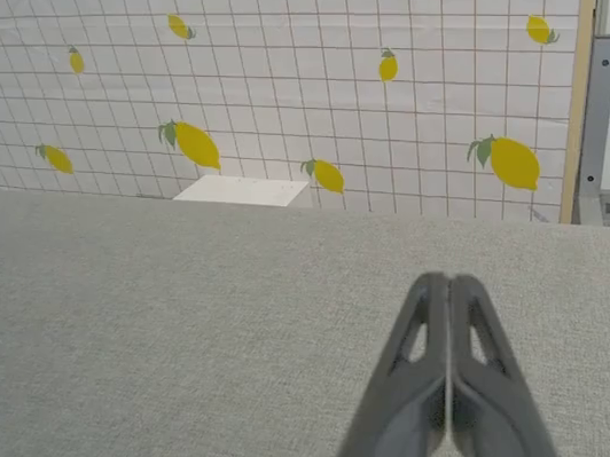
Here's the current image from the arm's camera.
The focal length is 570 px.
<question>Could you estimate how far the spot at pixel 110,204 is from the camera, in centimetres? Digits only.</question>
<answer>52.1</answer>
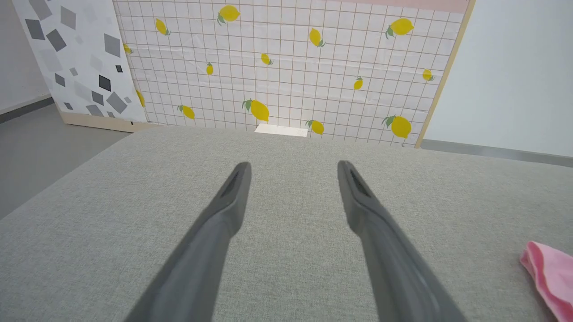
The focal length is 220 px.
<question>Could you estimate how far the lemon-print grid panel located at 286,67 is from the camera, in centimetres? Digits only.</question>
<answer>78.7</answer>
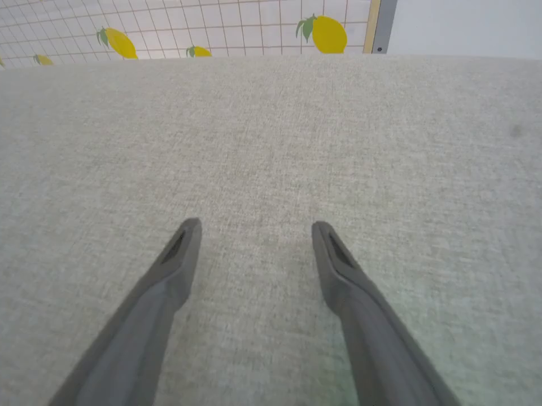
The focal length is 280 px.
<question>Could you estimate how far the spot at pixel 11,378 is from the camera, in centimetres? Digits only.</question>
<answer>7.7</answer>
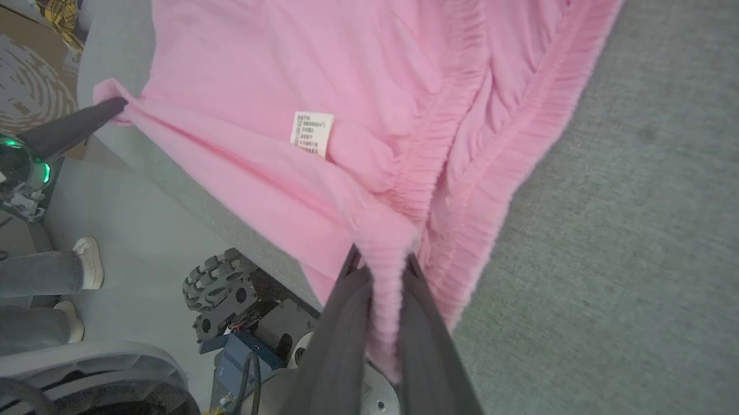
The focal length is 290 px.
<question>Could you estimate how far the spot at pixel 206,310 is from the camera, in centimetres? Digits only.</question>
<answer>52.0</answer>
